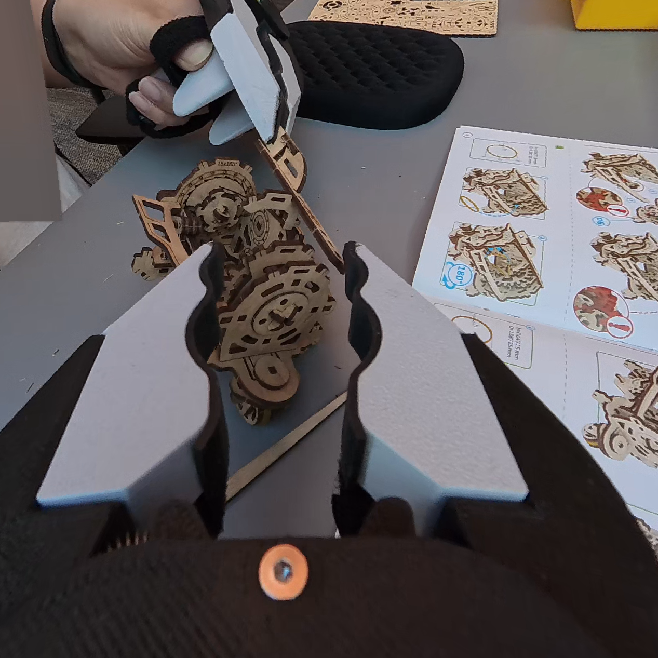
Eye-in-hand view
The camera is separated from the thin wooden stick at column 278, row 452 by 0.183 meters.
The camera is separated from the panel at column 296, row 198 by 0.164 meters.
The camera is separated from the spot at column 134, row 421 by 0.073 meters.
The camera is separated from the half-built wooden gear model at column 267, row 300 by 0.144 meters.
The camera is separated from the open instruction booklet at column 601, row 241 by 0.223 meters.
